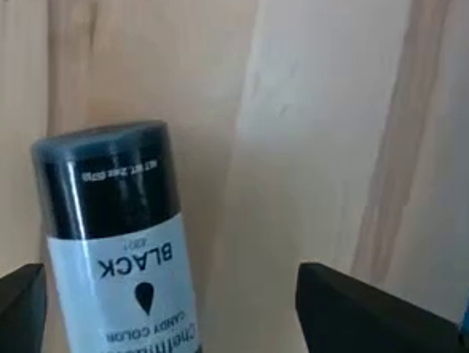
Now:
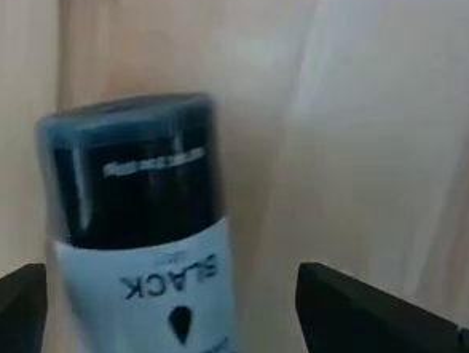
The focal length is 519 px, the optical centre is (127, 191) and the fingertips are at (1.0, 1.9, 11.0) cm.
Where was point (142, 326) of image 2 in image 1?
[114, 299]
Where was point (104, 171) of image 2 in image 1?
[82, 178]
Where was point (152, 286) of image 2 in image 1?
[121, 267]
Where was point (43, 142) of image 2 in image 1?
[37, 159]
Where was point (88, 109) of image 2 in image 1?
[71, 134]
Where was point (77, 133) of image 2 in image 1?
[61, 151]
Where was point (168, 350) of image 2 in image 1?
[135, 318]
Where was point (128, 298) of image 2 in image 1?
[103, 276]
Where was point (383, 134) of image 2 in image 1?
[312, 147]
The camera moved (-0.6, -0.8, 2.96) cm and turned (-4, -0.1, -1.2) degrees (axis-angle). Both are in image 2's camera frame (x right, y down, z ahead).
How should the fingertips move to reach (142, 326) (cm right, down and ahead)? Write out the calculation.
In image 1: (114, 299)
Lens distortion: small
With the camera's turn undone = (114, 299) rotated by (4, 0.1, 1.2) degrees = (113, 261)
Parallax in y = 261 - 326 = -65 px
Pixels from centre = 261 - 191 = 70 px
Depth = (focal length × move down - pixels from centre × move ahead) / parallax = (519 × (-0.8) - 70 × 2.96) / (-65) = (-415.2 - 207.2) / (-65) = -622.4 / (-65) = 9.6 cm
Right of the camera = (x - centre x) × depth / focal length = (142 - 127) × 9.6 / 519 = 0.3 cm
Down from the camera = (y - centre y) × depth / focal length = (326 - 191) × 9.6 / 519 = 2.5 cm
Offset = (right, down, depth) - fingertips = (0.3, 2.5, 9.6) - (1.0, 1.9, 11.0) = (-0.7, 0.6, -1.4) cm
Between the fingers? yes
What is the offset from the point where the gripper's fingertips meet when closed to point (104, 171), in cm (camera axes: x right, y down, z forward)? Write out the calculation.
In image 1: (82, 178)
Lens distortion: small
With the camera's turn undone = (82, 178) rotated by (4, 0.1, 1.2) degrees = (83, 141)
Parallax in y = 141 - 171 = -30 px
Pixels from centre = 141 - 191 = -50 px
Depth = (focal length × move down - pixels from centre × move ahead) / parallax = (519 × (-0.8) - (-50) × 2.96) / (-30) = (-415.2 - (-148)) / (-30) = -267.2 / (-30) = 8.9 cm
Right of the camera = (x - centre x) × depth / focal length = (104 - 127) × 8.9 / 519 = -0.4 cm
Down from the camera = (y - centre y) × depth / focal length = (171 - 191) × 8.9 / 519 = -0.3 cm
Offset = (right, down, depth) - fingertips = (-0.4, -0.3, 8.9) - (1.0, 1.9, 11.0) = (-1.4, -2.2, -2.1) cm
Between the fingers? no
